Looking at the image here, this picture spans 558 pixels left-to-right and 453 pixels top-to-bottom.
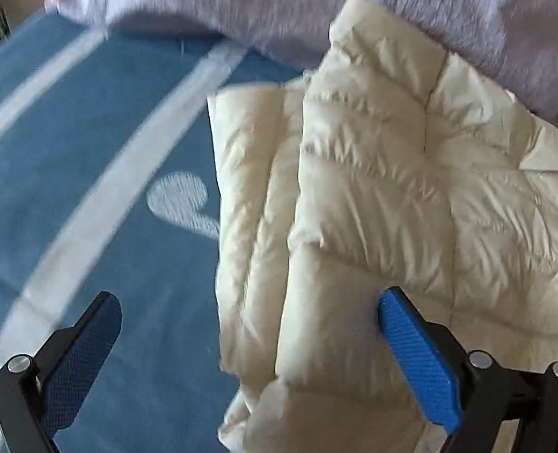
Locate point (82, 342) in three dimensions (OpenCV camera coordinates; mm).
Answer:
(-53, 33, 75)

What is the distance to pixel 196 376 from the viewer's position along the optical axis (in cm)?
13.6

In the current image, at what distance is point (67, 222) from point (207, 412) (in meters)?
0.12

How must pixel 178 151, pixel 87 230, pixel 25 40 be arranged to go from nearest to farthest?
pixel 87 230 → pixel 178 151 → pixel 25 40

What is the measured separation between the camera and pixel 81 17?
0.24 metres

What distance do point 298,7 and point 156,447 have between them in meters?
0.29

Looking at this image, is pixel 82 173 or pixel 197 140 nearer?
pixel 82 173

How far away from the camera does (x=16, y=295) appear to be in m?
0.13

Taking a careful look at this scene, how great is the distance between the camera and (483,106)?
20.6cm

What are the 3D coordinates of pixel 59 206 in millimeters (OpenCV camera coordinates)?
(-123, -9, 157)

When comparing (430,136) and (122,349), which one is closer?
(122,349)

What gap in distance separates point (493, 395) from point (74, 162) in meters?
0.22

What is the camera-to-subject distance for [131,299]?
14.5 centimetres

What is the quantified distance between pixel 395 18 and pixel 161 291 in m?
0.24

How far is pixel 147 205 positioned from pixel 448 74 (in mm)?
230

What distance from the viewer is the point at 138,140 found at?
0.19 meters

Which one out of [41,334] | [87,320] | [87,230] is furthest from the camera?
[87,230]

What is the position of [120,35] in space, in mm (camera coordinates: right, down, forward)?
(-140, -171, 237)

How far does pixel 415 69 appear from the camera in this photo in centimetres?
20.6

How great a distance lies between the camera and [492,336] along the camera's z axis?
0.461 feet

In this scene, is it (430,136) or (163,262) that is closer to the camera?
(163,262)

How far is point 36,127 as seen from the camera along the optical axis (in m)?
0.18

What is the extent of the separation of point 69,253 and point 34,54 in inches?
8.45
